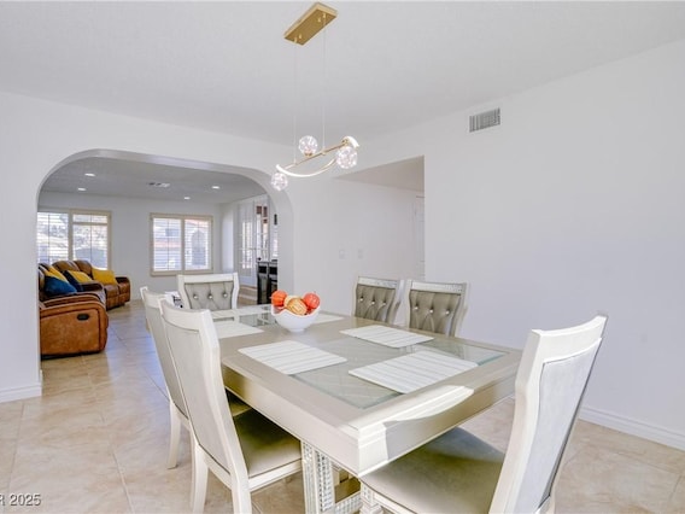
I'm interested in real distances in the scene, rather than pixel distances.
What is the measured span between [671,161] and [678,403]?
1469 millimetres

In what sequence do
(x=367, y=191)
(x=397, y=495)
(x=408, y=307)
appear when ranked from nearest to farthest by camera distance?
(x=397, y=495) → (x=408, y=307) → (x=367, y=191)

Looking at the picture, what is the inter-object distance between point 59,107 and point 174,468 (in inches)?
119

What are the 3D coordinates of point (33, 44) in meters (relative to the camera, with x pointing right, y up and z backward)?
(-1.85, 1.27, -2.35)

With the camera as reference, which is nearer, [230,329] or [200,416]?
[200,416]

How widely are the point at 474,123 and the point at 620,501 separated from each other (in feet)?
9.19

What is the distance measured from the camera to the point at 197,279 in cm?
295

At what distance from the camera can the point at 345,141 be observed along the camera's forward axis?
6.51ft

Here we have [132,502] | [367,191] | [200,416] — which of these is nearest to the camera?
[200,416]

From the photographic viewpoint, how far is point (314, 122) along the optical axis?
12.1ft

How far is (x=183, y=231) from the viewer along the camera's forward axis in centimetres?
975

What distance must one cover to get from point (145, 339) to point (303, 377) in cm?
455

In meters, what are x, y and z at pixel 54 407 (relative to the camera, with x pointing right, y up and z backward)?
(-2.16, -1.13, -2.96)

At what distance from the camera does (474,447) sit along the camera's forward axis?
132cm

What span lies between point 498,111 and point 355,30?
1.58m

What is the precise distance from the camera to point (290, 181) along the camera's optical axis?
4.55 metres

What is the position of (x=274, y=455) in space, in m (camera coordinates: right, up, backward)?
(-0.25, -0.73, -1.41)

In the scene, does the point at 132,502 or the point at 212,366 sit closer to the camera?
the point at 212,366

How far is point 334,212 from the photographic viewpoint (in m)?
4.93

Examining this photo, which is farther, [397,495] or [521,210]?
[521,210]

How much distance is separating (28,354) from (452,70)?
156 inches

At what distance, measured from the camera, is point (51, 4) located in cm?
197

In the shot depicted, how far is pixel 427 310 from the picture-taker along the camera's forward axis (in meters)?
2.36
